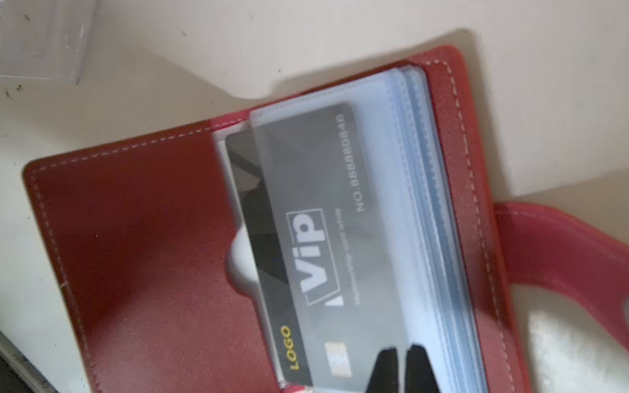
> For the log: distance between the card holder at pixel (135,279) and the spot at pixel (143,204)?
approximately 0.026 m
> Please compare the spot at pixel (85,301) and the spot at pixel (518,386) and say which is nearer to the camera.
the spot at pixel (518,386)
> the depth at the spot at pixel (143,204)?
approximately 0.160 m
> The spot at pixel (117,79) and the spot at pixel (264,253): which one is nearer to the camera?
the spot at pixel (264,253)
> If you measured straight from the spot at pixel (117,79) to the spot at pixel (264,253) with a ruler, what would you get?
approximately 0.104 m
> Which is nearer to us in this shot, the spot at pixel (437,358) or the card holder at pixel (135,279)?
the spot at pixel (437,358)
